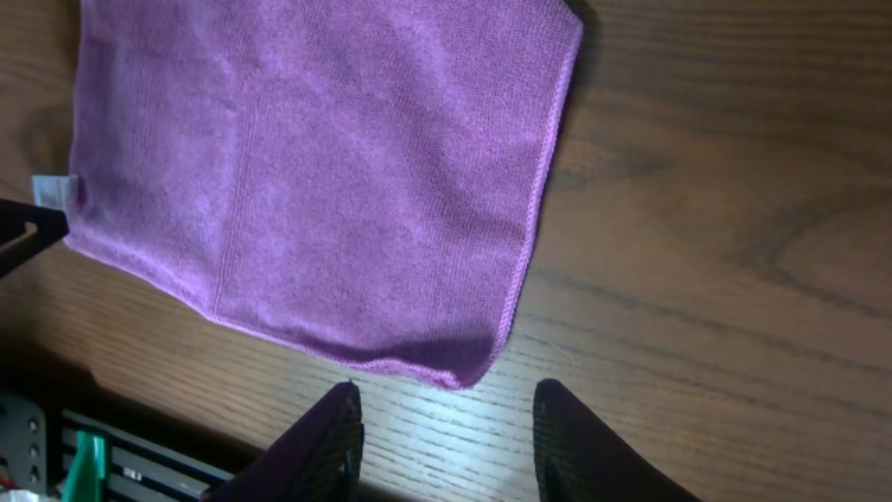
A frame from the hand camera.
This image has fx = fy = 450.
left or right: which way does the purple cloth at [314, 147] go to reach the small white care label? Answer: left
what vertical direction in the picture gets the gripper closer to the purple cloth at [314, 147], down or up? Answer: up
